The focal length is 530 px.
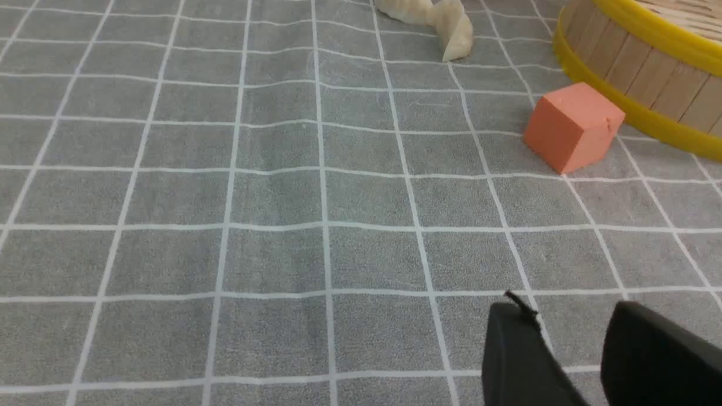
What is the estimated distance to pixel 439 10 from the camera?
0.43 metres

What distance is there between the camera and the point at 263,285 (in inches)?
9.49

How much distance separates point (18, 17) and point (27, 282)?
23.0cm

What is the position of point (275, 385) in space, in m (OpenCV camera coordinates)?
(-0.034, 0.072, 0.212)

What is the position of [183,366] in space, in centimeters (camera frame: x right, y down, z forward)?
(-7.1, 6.5, 21.3)

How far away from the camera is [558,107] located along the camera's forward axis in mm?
308

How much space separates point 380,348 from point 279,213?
0.285 ft

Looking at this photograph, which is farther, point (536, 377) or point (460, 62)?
point (460, 62)

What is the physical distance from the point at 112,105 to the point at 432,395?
0.24 m

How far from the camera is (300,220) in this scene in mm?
269

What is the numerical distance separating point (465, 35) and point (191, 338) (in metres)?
0.30

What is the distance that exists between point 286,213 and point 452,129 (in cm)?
12.9

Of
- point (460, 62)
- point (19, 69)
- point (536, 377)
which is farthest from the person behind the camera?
point (460, 62)

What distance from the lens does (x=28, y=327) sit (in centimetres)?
21.7

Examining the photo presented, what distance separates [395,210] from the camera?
0.924 ft

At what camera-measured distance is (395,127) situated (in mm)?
332

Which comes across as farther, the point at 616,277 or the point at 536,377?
the point at 616,277

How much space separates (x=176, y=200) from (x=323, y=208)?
0.242 feet

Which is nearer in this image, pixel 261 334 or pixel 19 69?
pixel 261 334

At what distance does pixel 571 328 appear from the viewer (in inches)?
9.83

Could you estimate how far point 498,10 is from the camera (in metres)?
0.47

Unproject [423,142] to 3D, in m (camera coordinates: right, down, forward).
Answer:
(0.038, -0.037, 0.325)

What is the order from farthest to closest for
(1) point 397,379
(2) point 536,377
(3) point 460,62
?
(3) point 460,62 > (1) point 397,379 > (2) point 536,377
